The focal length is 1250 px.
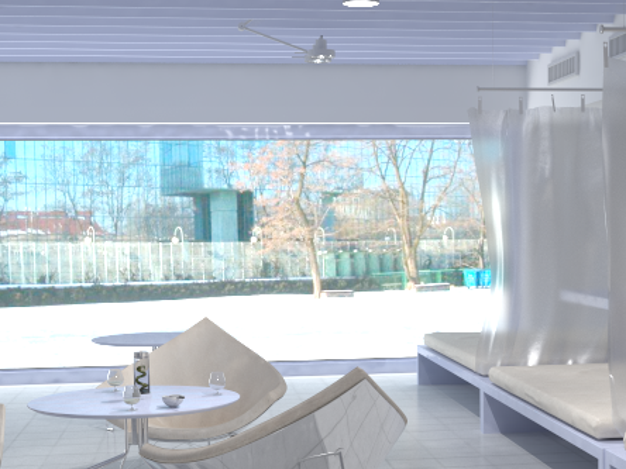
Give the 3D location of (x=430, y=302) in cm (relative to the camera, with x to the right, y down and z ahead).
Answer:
(111, 64, 1174)

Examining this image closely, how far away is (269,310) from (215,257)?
0.71 m

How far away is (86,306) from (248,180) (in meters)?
1.86

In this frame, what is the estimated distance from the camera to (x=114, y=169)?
11.5 m

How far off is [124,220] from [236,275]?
112 cm

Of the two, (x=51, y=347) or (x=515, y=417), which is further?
(x=51, y=347)

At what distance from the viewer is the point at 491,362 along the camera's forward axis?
7.15 metres

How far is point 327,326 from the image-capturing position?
1166cm

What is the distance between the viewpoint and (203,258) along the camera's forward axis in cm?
1155

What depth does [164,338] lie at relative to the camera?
7616 mm

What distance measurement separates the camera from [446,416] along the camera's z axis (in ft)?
25.5

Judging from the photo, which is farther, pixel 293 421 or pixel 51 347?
pixel 51 347

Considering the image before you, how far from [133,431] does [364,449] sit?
1.18 m

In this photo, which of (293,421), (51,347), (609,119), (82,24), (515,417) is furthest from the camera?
(51,347)

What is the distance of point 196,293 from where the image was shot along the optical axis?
1155 cm

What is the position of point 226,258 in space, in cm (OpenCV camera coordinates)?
(-79, 23, 1157)

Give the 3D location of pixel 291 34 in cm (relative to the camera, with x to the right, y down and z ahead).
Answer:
(-14, -132, 840)

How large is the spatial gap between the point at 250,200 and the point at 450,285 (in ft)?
6.68

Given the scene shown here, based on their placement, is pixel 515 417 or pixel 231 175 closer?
pixel 515 417

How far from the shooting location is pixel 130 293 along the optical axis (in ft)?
37.7

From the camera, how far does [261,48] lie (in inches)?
357

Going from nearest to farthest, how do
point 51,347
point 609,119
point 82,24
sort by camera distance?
point 609,119 < point 82,24 < point 51,347

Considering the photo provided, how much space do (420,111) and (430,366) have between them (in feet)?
6.76
